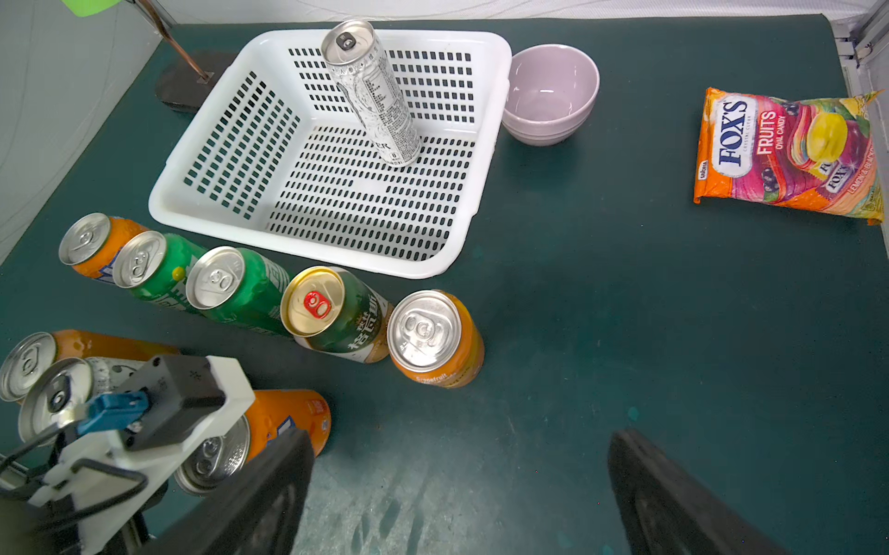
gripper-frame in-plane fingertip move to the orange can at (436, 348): left 1.2 cm and down 5.4 cm
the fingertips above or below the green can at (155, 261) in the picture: below
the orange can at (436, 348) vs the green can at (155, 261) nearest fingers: the orange can
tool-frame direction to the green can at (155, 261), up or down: down
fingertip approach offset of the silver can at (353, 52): 28.4 cm
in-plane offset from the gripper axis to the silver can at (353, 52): left 9.7 cm and up 12.9 cm
